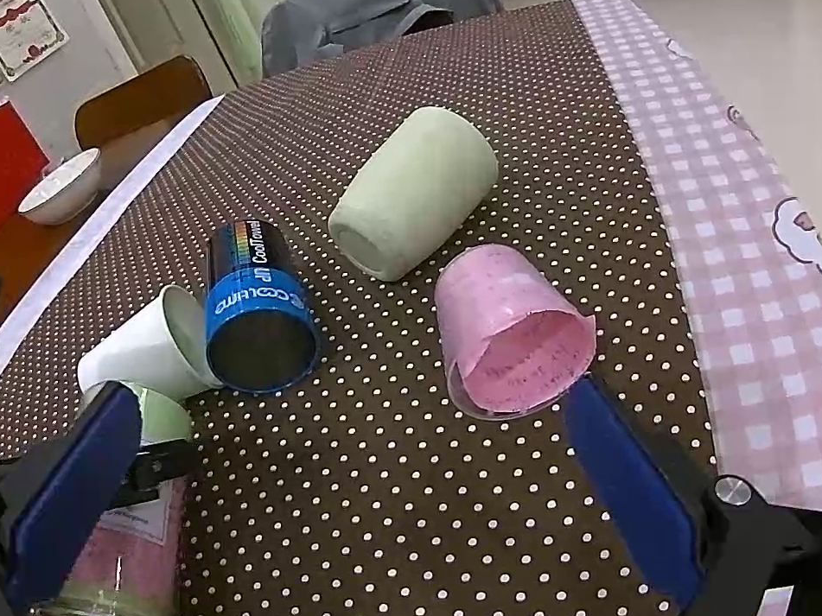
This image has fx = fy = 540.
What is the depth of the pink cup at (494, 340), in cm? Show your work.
Real span ≈ 6.6 cm
Edges: (449, 392), (548, 282)
Span in pixels = √((548 − 449)² + (392 − 282)²) = 148 px
Depth = focal length × real span ÷ span in pixels = 540 × 6.6 ÷ 148 = 24.1 cm
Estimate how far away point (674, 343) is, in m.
0.22
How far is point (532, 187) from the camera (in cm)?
37.7
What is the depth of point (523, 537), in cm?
18.9
